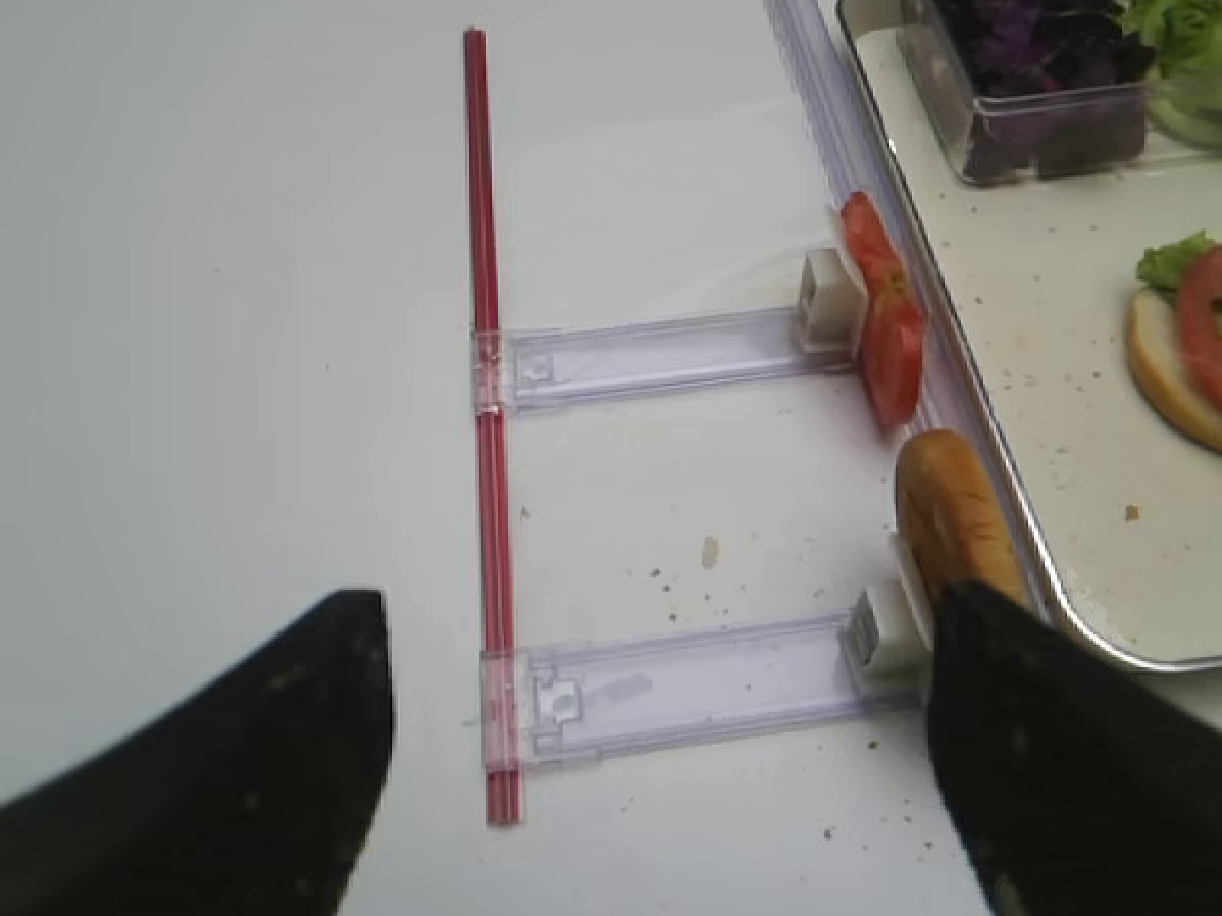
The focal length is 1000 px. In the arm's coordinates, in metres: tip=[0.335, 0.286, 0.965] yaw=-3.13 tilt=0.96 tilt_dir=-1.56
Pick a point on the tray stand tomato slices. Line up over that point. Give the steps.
Tray stand tomato slices: pixel (886, 329)
Where the gripper would land: (653, 912)
Gap right in the picture ≈ 0.084 m
Gap up in the picture ≈ 0.181 m
Picture right, in the arm's axes = (cos(yaw), sin(yaw)) = (cos(-3.13), sin(-3.13)) = (-1.000, -0.012)
Picture up, in the arm's axes = (-sin(yaw), cos(yaw)) = (0.012, -1.000)
Move = gap right × picture right + gap up × picture up = 0.084 × (-1.000, -0.012) + 0.181 × (0.012, -1.000) = (-0.082, -0.182) m
Target = tip + move = (0.335, 0.286) + (-0.082, -0.182) = (0.253, 0.104) m
Distance to move = √((-0.082)² + (-0.182)²) = 0.200 m
Lined up before the move (within 0.02 m)? 0.200 ≥ 0.02, so no
